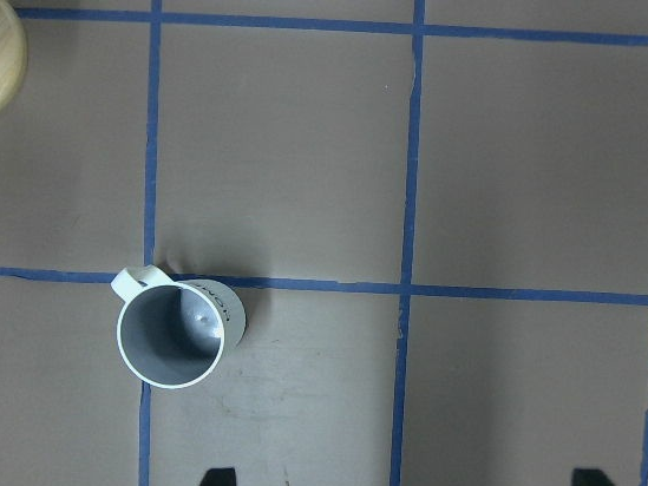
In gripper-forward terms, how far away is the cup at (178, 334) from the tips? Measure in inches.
14.2in

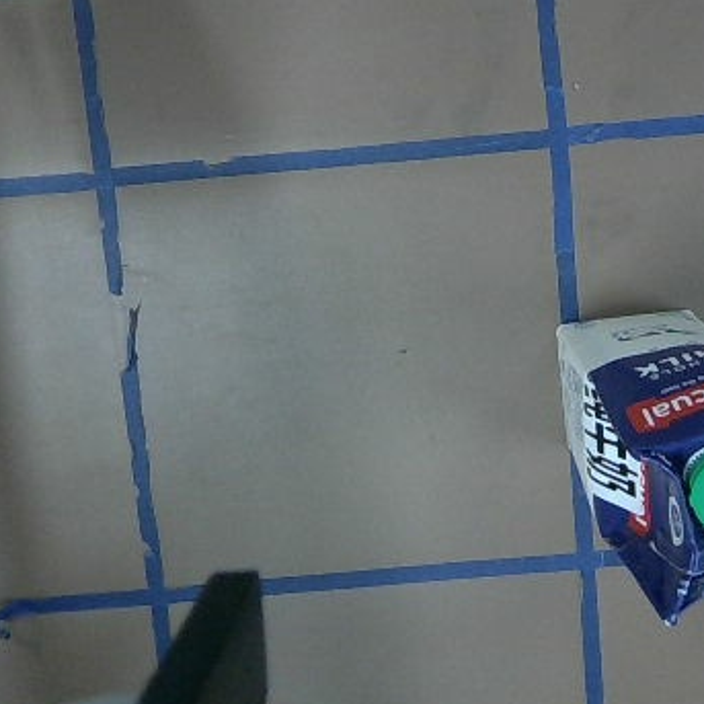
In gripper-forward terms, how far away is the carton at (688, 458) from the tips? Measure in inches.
7.2in

